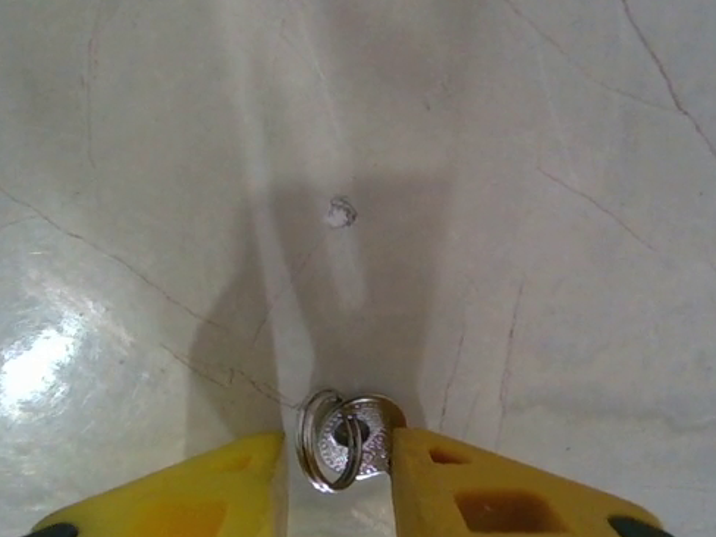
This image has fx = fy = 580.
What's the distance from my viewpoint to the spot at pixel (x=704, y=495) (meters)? 0.107
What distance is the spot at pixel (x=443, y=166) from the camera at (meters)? 0.088
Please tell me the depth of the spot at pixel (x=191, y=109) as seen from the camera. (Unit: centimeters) 8.2
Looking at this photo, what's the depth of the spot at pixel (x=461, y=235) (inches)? 3.6
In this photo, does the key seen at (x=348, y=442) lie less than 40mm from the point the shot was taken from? nope
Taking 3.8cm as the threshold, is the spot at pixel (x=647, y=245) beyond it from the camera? yep
